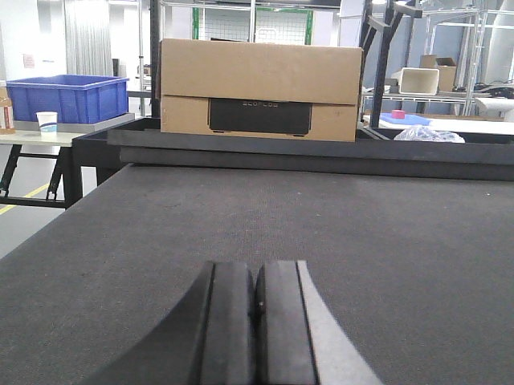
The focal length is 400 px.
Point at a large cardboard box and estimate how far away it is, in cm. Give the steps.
Location: (223, 87)
Endpoints: (161, 85), (359, 95)
Size in the image = √((359 - 161)² + (95 - 85)²) = 198 px
Real size ≈ 45.0 cm
Distance from the camera = focal length · real size / size in the image = 400 · 45.0 / 198 = 90.9 cm
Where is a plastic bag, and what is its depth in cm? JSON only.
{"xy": [418, 132], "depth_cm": 162.8}
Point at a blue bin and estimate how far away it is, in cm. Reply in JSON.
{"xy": [81, 98], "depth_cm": 135.4}
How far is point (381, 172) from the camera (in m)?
0.91
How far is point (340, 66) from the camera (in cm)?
89.0
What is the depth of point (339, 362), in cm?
7.3
